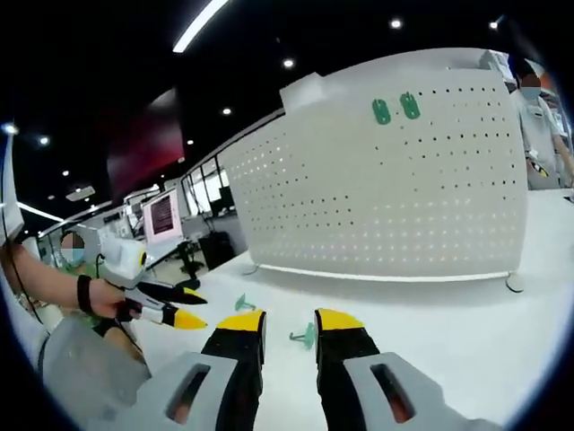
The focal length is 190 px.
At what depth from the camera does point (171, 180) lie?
5.560 m

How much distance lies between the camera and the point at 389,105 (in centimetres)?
23.6

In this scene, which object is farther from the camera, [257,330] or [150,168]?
[150,168]

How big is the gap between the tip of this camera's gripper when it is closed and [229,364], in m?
0.084

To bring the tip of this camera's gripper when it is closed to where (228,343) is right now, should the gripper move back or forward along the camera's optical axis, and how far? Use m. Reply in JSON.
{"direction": "back", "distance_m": 0.063}

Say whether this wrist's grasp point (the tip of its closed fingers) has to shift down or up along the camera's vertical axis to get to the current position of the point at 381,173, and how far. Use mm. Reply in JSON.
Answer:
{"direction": "up", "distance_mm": 138}

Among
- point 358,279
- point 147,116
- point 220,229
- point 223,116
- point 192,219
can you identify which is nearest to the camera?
point 358,279

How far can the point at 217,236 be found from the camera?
8.529 feet

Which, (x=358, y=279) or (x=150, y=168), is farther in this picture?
(x=150, y=168)

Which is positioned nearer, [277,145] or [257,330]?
[257,330]

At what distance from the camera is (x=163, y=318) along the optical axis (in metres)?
0.199

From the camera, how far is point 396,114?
0.774ft

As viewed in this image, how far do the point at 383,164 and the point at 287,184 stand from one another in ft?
0.696

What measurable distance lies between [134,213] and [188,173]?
2.287m

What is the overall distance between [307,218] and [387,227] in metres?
0.173

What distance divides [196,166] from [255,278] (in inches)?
239.25

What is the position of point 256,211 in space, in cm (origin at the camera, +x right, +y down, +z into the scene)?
(-9.0, -2.9, 50.8)

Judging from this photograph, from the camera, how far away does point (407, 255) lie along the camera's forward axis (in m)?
0.301

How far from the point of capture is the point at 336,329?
0.079m

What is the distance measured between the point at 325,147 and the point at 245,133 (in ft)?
14.803

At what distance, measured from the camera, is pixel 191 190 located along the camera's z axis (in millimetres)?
5548

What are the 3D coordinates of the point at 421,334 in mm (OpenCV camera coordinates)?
(185, 158, 183)

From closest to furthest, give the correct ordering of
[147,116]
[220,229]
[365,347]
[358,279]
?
[365,347]
[358,279]
[147,116]
[220,229]

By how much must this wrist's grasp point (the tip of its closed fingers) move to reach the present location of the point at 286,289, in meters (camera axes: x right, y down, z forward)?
(-0.020, 0.100, 0.291)

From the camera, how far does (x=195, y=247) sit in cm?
419.9

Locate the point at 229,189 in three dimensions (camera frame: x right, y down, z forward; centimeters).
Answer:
(-98.1, -51.7, 291.4)
